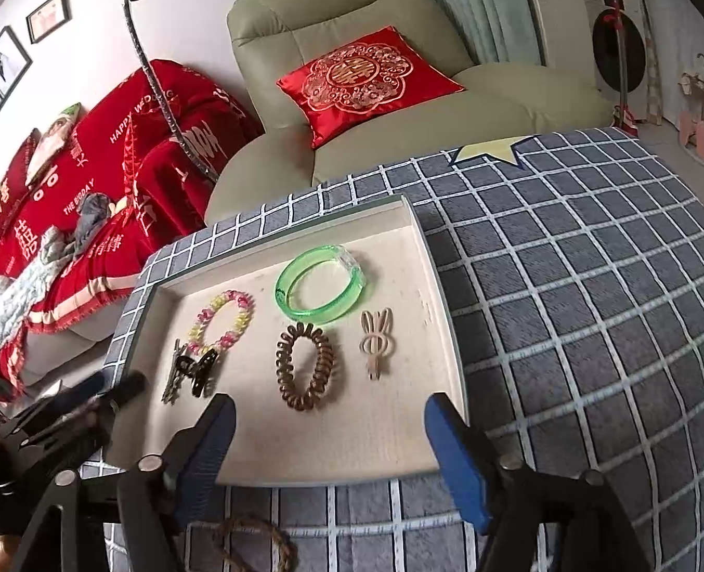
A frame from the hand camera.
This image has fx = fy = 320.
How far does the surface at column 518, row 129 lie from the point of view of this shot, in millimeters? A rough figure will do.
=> ~512 millimetres
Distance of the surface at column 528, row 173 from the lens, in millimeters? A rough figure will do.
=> ~282 millimetres
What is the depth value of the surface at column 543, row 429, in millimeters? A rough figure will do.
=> ~145 millimetres
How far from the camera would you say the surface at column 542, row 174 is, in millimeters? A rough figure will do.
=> ~275 millimetres
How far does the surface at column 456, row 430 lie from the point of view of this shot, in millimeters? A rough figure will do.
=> ~91 millimetres
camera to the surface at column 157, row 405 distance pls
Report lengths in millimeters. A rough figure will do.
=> ~245 millimetres
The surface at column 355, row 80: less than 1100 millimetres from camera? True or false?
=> true
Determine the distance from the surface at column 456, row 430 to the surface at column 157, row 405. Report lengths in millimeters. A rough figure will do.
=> ~273 millimetres
